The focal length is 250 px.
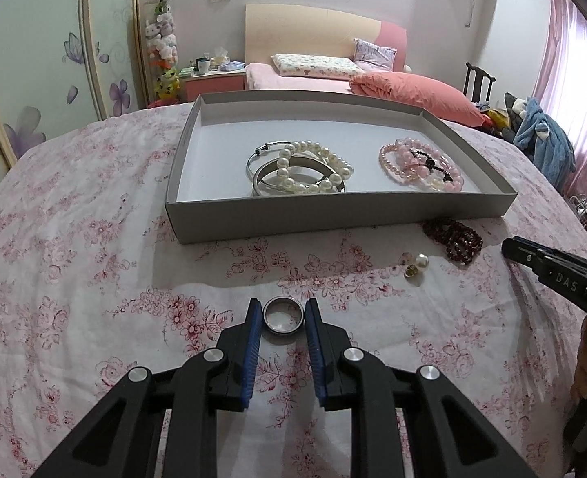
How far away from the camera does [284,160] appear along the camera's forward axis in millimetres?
184

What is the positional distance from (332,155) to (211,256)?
13.6 cm

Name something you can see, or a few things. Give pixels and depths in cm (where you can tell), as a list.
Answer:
- grey tray (337, 218): 15.8 cm
- silver ring (284, 320)
- bed (324, 83): 144.7 cm

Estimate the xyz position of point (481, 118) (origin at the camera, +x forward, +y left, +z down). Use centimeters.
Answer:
(104.4, -110.9, -70.7)

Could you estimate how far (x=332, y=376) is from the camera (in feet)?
0.221

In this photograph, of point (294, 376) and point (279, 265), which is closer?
point (294, 376)

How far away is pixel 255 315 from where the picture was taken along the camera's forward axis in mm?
104

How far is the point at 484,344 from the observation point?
12.0 centimetres

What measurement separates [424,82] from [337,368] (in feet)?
4.973

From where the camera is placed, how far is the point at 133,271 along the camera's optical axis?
0.434 feet

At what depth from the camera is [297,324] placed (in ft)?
0.409

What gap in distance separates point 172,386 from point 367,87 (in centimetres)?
152.6

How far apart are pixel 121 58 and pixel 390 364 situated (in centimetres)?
203.1

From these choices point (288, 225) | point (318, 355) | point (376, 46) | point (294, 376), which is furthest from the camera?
point (376, 46)

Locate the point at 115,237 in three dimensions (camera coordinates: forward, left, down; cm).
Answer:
(14.7, 12.7, -0.2)

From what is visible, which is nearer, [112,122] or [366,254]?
[366,254]

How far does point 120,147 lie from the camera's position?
0.758 feet

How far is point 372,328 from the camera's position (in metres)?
0.126
